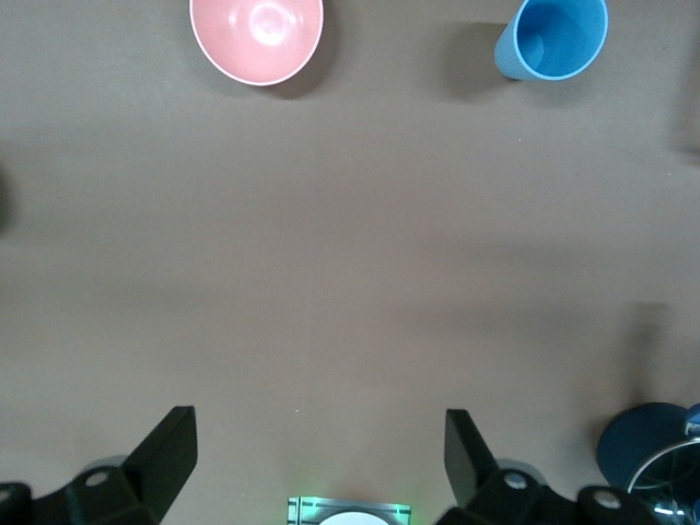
Estimate the distance from the camera to pixel x=229, y=163. Answer in a sentence.
Answer:
Pixel x=229, y=163 appears at a camera distance of 0.517 m.
Estimate the distance from the camera to pixel x=568, y=33. Answer in a sentence.
Answer:
Pixel x=568, y=33 appears at a camera distance of 0.422 m.
Estimate the distance from the camera to pixel x=564, y=464. Answer in a sentence.
Answer:
Pixel x=564, y=464 appears at a camera distance of 0.631 m.
Estimate the distance from the camera to pixel x=607, y=59. Answer in a sentence.
Answer:
Pixel x=607, y=59 appears at a camera distance of 0.473 m.
Estimate the distance from the camera to pixel x=553, y=371. Answer in a sentence.
Answer:
Pixel x=553, y=371 appears at a camera distance of 0.587 m.
Estimate the distance from the camera to pixel x=392, y=447. Answer in a sentence.
Answer:
Pixel x=392, y=447 appears at a camera distance of 0.632 m.
Where along the depth axis is pixel x=283, y=65, counting from the camera? Answer in a sentence.
Answer:
From where the picture was taken, pixel x=283, y=65 is about 0.461 m away.
